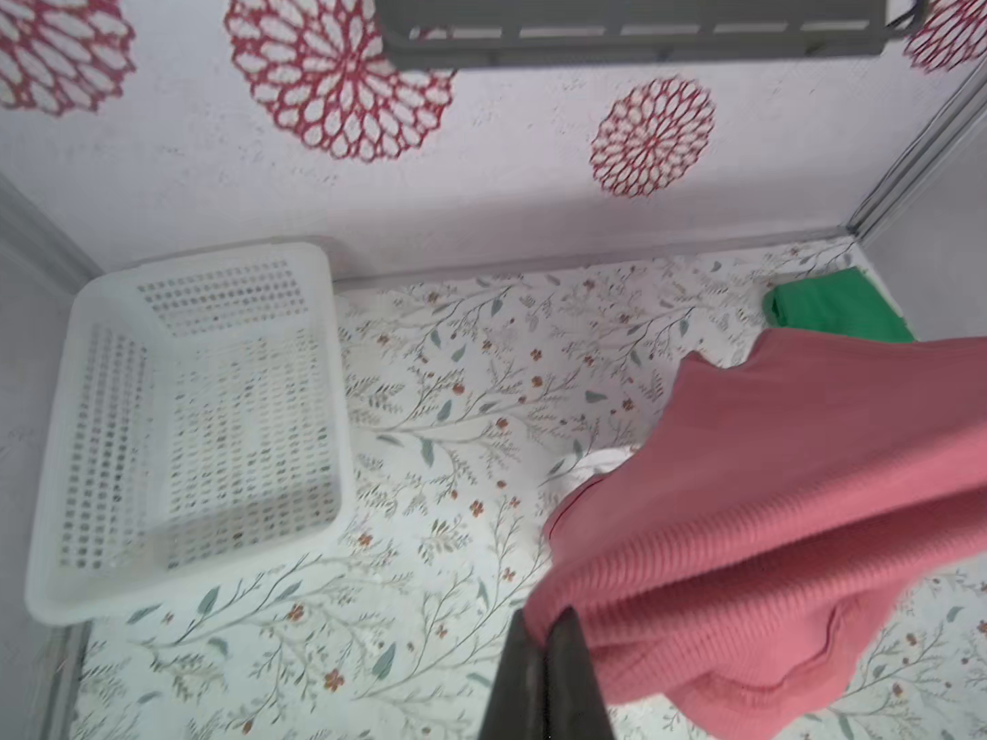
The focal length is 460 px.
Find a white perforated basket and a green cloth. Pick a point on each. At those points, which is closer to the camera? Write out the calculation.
White perforated basket: at (196, 476), depth ≈ 52.7 cm
Green cloth: at (838, 304), depth ≈ 67.9 cm
Depths: 52.7 < 67.9
Closer to the camera: white perforated basket
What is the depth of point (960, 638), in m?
0.518
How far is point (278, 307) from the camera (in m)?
0.595
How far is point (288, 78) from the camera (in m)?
0.438
